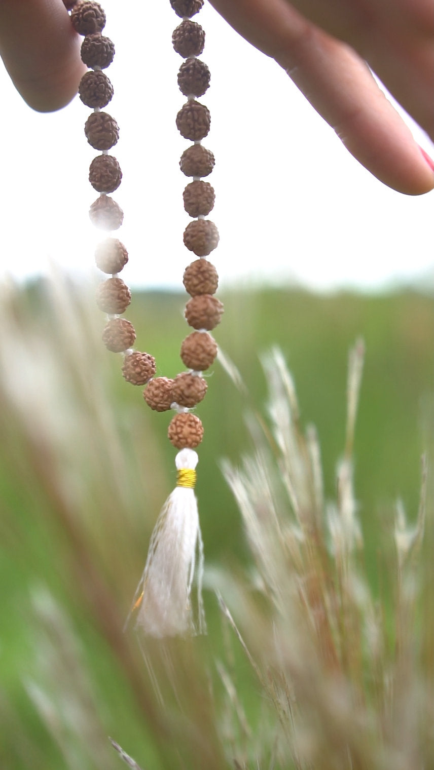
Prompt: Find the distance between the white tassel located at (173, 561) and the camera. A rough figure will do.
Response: 8 inches

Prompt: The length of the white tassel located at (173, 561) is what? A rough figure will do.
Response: 2 inches

